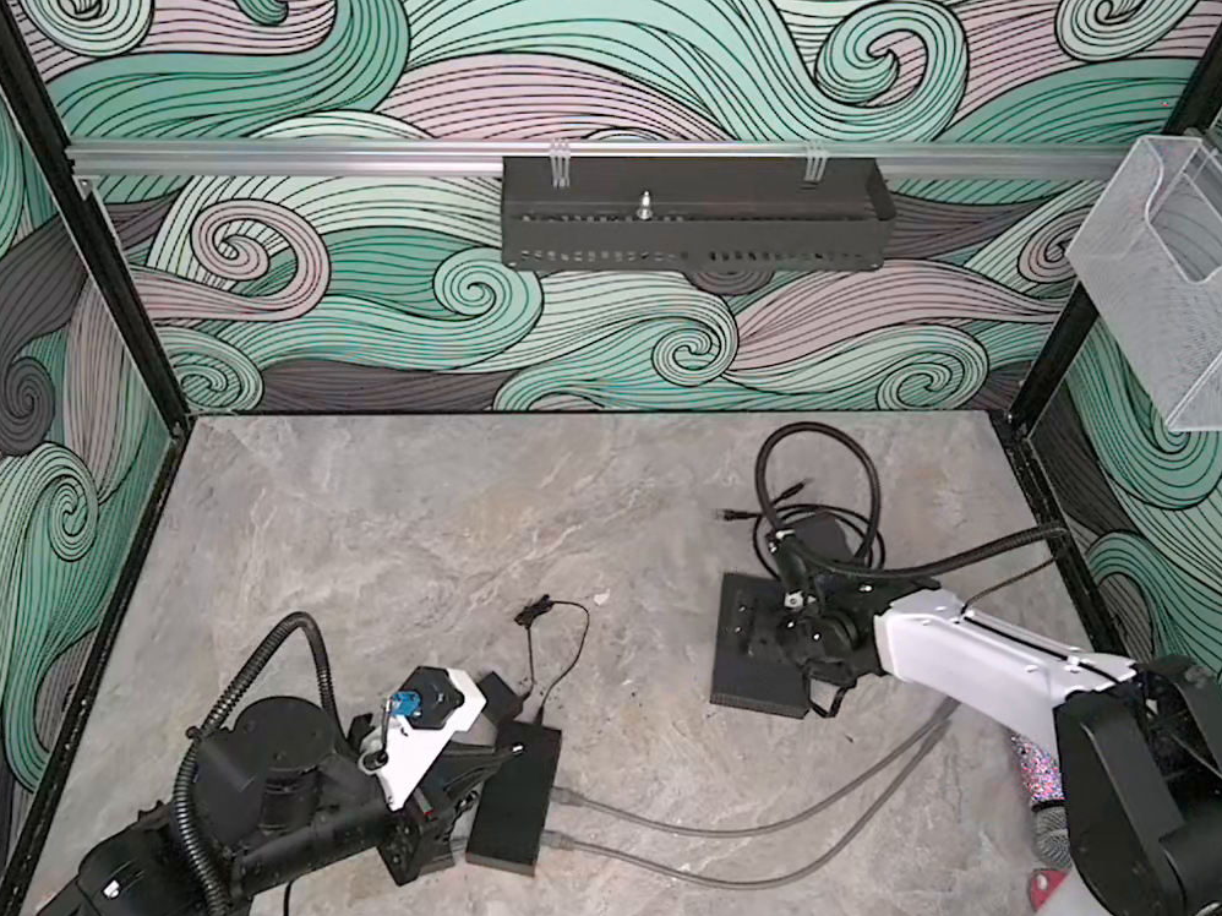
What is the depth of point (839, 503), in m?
1.157
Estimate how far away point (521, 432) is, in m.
1.236
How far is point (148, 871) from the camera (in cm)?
48.6
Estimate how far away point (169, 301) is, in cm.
116.3
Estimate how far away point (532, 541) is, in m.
1.113
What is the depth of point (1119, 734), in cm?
47.3
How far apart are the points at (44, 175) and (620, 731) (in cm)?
87.0
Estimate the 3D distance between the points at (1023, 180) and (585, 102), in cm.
51.7
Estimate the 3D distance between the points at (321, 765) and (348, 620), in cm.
54.2
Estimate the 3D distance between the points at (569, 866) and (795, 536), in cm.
38.4
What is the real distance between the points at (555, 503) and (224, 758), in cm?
70.1
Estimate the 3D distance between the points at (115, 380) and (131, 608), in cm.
30.0
